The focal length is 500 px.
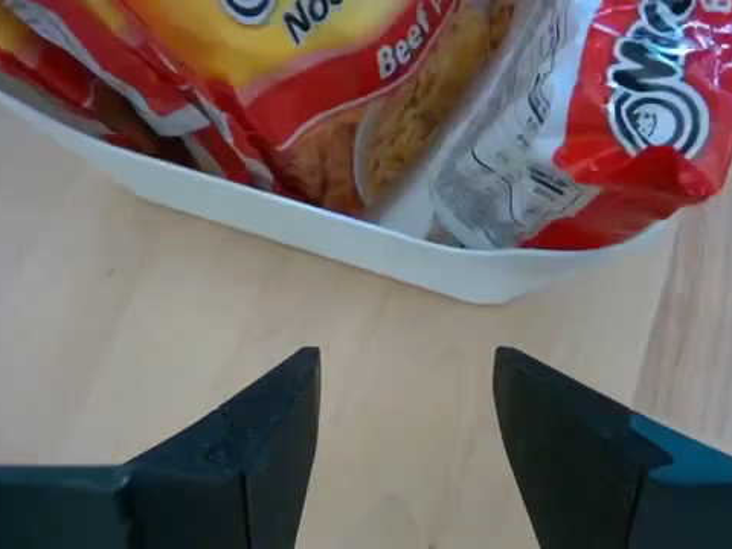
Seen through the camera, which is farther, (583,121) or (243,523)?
(583,121)

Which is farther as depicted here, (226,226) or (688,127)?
(226,226)

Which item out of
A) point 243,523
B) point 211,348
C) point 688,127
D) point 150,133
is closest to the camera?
point 243,523

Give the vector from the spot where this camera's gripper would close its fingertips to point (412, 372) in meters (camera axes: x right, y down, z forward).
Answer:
(0.008, 0.016, 0.071)

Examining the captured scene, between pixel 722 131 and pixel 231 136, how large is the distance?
4.39 inches

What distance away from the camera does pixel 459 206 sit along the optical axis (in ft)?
0.44

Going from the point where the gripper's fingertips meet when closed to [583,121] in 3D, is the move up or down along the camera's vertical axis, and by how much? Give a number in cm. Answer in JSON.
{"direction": "up", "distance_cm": 4.6}

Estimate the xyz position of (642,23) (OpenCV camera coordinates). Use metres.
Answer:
(0.049, -0.045, 0.088)

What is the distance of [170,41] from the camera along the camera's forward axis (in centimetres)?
10.7

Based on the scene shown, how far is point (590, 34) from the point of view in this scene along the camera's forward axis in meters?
0.09

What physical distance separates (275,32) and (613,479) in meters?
0.11

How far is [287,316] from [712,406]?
0.16 metres

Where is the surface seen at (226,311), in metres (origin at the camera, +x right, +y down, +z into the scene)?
(-0.054, 0.014, 0.188)

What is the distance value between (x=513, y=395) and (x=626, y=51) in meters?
0.06

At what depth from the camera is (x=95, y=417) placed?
178 millimetres

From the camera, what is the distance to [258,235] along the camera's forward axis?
7.65 inches

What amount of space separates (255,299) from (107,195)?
79 millimetres

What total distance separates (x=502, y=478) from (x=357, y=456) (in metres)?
0.05

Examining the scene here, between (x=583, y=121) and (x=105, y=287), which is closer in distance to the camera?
(x=583, y=121)

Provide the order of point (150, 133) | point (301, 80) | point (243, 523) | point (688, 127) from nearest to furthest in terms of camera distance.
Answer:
point (243, 523), point (688, 127), point (301, 80), point (150, 133)

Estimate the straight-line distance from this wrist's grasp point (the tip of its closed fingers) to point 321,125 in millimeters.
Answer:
74

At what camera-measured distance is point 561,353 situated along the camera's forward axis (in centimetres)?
18.1

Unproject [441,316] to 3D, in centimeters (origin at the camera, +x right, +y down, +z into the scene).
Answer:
(2.8, 1.6, 18.5)

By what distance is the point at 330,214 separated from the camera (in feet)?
0.45

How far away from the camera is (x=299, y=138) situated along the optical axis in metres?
0.14

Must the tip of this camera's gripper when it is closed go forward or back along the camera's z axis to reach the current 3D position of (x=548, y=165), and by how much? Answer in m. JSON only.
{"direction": "back", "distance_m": 0.022}

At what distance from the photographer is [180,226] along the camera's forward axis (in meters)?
0.20
